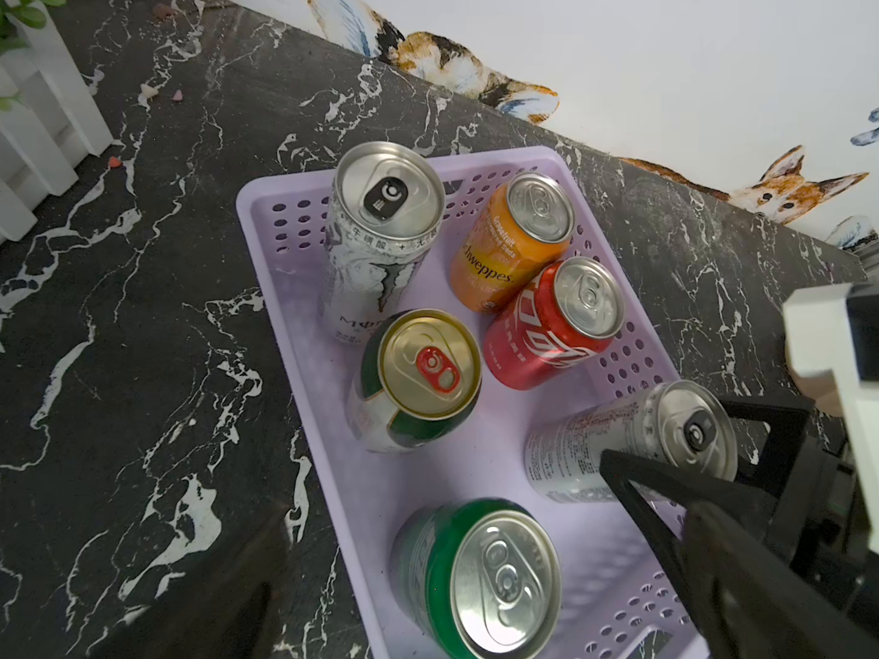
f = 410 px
How big is the gap between the gripper tips and the gold-topped green can @ column 419, row 374? I need it in m. Answer: 0.116 meters.
Can you tell me the distance from the gripper's fingers to the red can @ column 552, row 329? I need it in m. Answer: 0.174 meters.
What's the depth to the tall silver can @ column 591, row 451? I need it in m. Answer: 0.253 meters.
The tall silver can @ column 591, row 451, relative to the gripper: left side or right side? Answer: Right.
